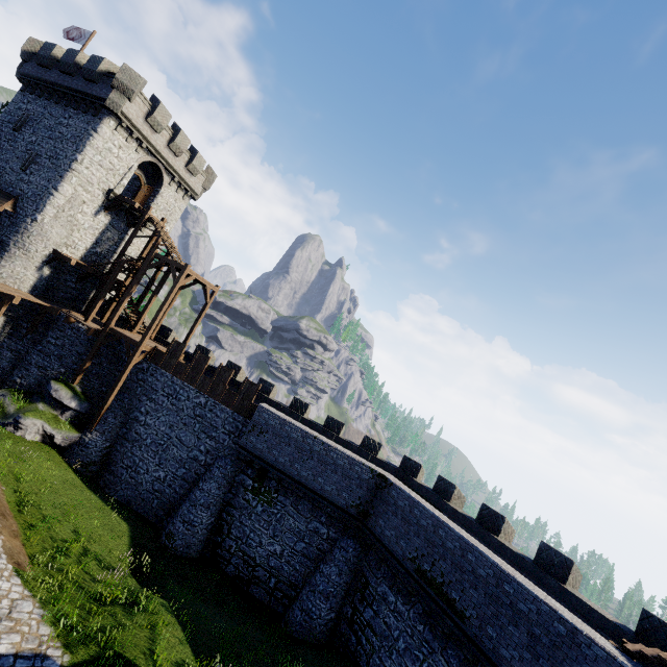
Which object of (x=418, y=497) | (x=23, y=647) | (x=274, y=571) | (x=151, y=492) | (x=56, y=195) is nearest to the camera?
(x=23, y=647)

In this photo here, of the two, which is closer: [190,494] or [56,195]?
[190,494]

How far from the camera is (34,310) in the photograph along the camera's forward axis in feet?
76.4

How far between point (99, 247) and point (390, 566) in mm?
30038

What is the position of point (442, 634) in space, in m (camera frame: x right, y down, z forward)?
(4.15, 11.45, 12.70)

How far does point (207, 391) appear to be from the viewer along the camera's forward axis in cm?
2116

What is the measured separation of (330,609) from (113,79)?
114 ft

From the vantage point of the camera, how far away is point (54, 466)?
18500 mm

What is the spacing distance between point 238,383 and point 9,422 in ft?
41.9

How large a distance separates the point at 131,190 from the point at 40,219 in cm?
1136

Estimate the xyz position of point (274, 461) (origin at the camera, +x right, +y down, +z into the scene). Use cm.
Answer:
(-335, 727, 1898)

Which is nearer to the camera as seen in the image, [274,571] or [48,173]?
[274,571]

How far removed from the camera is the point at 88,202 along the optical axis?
80.8ft

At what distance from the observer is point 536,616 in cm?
1064

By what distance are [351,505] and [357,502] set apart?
374 millimetres

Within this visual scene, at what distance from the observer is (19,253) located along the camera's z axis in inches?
870

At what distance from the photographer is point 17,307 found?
2248 centimetres

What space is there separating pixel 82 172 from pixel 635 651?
3611 centimetres

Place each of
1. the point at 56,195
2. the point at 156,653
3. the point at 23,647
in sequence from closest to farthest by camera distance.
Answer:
the point at 23,647
the point at 156,653
the point at 56,195

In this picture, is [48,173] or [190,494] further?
[48,173]

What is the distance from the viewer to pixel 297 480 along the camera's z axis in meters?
18.5

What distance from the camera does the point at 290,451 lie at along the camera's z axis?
18.9 m

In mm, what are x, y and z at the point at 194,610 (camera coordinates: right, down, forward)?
(-5818, 11570, 13945)
